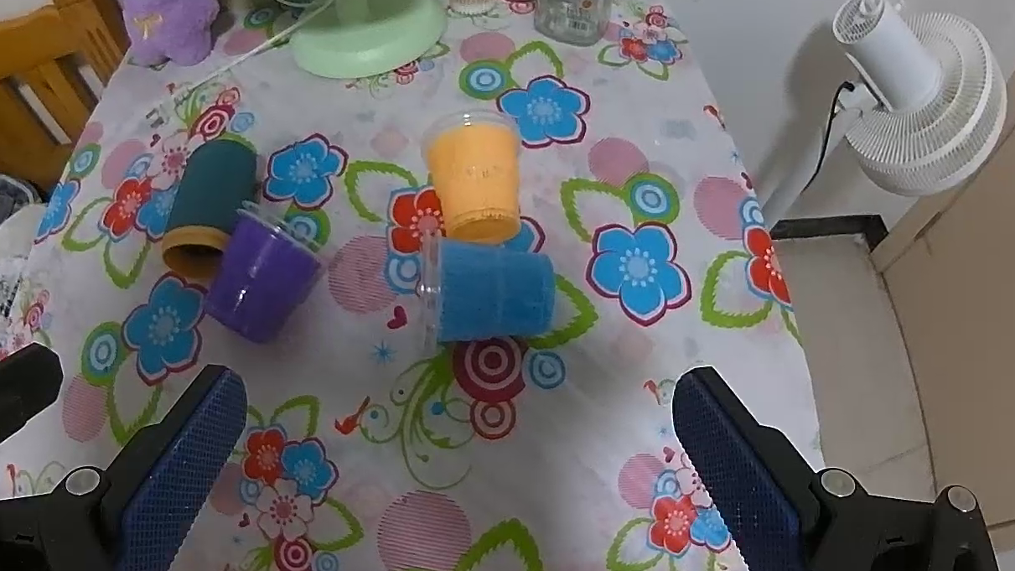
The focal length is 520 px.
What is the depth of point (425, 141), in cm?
45.4
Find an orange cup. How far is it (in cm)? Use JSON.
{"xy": [474, 179], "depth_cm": 35.9}
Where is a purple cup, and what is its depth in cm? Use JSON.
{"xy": [260, 276], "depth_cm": 32.9}
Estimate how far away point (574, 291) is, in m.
0.367
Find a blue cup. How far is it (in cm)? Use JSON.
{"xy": [491, 293], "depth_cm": 30.8}
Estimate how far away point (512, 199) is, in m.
0.360
